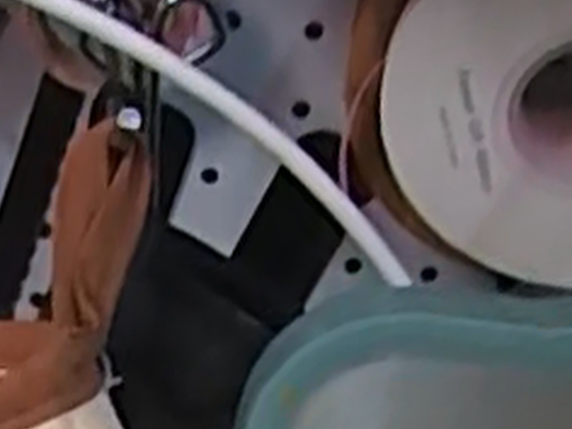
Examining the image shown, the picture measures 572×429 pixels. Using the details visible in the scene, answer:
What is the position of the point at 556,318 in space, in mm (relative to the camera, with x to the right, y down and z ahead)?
(51, 20, 280)

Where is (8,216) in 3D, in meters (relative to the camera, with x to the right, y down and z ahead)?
(-0.085, 0.001, 0.448)

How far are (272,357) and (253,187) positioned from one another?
179 mm

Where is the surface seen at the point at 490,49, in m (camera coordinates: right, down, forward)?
(0.049, -0.040, 0.360)

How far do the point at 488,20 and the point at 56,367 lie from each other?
15.0 centimetres

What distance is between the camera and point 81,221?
10.28 inches

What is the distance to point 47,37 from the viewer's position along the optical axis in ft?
1.33

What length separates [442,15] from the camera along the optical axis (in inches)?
14.16

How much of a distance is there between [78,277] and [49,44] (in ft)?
0.52

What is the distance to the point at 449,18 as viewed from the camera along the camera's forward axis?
359 mm

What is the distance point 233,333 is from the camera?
0.973 feet

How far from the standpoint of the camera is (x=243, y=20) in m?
0.44

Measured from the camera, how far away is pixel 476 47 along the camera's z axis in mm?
358

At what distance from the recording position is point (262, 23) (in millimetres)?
440

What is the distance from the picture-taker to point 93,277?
0.27 meters
